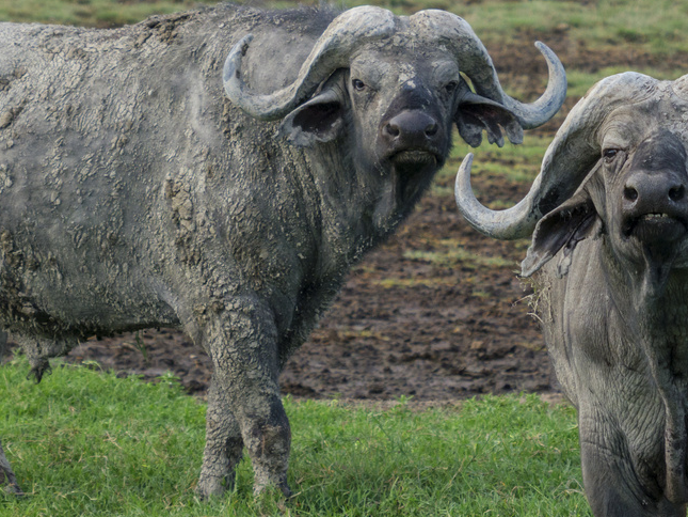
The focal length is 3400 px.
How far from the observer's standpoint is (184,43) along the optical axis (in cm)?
1624

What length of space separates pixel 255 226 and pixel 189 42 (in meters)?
1.43

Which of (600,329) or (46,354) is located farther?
(46,354)

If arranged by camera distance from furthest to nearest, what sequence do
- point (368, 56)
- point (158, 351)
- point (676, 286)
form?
point (158, 351) → point (368, 56) → point (676, 286)

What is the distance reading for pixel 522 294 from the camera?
2297 centimetres

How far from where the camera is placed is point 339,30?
14.7 metres

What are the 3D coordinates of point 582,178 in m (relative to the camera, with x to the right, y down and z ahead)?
(0.75, -0.25, 10.66)

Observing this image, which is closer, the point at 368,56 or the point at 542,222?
the point at 542,222

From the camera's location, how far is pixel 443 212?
88.8 ft

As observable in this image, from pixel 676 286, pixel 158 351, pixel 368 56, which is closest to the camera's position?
pixel 676 286

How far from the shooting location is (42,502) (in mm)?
15203

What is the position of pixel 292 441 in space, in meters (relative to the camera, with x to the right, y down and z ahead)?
(-0.26, 0.92, 17.13)

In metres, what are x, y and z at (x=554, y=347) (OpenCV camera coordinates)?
(0.76, 0.32, 12.37)

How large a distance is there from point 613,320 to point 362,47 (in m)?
4.03

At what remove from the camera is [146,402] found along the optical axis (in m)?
18.7

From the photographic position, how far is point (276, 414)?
14998mm

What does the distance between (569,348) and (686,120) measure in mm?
1533

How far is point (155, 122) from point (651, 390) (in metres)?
5.43

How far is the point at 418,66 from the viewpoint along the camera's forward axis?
14.3 m

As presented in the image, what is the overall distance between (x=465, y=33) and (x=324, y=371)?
5.88 m

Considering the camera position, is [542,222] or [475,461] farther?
[475,461]

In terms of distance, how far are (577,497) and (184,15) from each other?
327cm

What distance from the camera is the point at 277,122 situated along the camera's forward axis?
15.0m
